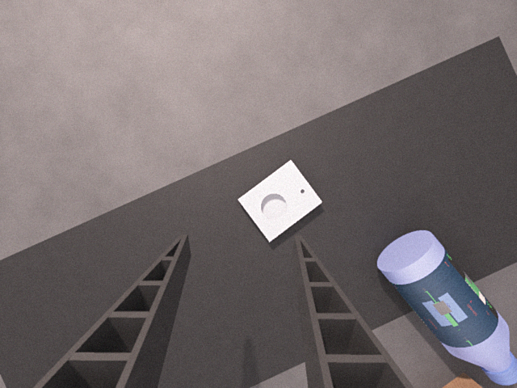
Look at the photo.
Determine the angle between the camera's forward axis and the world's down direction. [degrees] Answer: 1 degree.
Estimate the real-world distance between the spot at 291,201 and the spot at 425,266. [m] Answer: 0.127 metres.
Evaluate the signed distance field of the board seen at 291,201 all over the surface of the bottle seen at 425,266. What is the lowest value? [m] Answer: 0.081 metres.
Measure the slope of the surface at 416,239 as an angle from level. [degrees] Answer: 90 degrees.
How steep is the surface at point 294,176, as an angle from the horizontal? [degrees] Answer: 0 degrees.
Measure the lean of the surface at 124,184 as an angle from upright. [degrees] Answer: 90 degrees.
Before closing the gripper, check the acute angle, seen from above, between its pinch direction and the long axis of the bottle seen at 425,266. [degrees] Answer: 49 degrees.
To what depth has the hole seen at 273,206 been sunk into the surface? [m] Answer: 0.008 metres.
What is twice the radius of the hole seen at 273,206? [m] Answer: 0.026 metres.
